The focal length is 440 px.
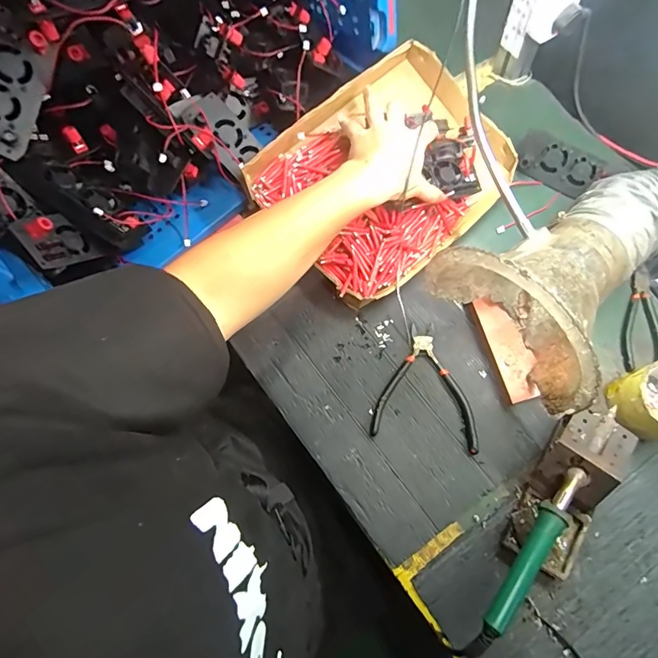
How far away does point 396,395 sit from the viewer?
532mm

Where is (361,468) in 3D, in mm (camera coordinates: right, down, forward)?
(40, 163, 500)

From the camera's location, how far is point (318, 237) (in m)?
0.447

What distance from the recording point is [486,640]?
1.192 ft

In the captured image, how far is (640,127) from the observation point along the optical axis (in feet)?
1.972

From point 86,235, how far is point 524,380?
0.545 meters

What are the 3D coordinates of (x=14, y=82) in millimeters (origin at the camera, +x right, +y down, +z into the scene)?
(-332, -262, 516)

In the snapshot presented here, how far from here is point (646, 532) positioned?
1.468 feet

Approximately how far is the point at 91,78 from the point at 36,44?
0.061 meters

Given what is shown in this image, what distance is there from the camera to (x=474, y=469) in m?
0.488

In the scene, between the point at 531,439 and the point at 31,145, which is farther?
the point at 31,145

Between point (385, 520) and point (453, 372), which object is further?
point (453, 372)

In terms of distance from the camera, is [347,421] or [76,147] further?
[76,147]

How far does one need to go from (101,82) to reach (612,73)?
669 mm

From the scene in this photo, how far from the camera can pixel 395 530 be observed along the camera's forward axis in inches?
18.77

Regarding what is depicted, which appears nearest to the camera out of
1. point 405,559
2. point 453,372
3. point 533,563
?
point 533,563

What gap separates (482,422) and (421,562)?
0.172 m

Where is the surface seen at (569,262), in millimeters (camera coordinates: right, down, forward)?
(244, -67, 424)

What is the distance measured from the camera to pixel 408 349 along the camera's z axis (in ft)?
1.782

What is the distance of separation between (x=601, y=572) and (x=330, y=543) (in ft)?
1.043

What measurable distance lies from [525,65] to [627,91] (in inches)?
5.90

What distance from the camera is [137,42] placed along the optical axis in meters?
0.496

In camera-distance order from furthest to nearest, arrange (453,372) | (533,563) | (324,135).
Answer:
(324,135)
(453,372)
(533,563)
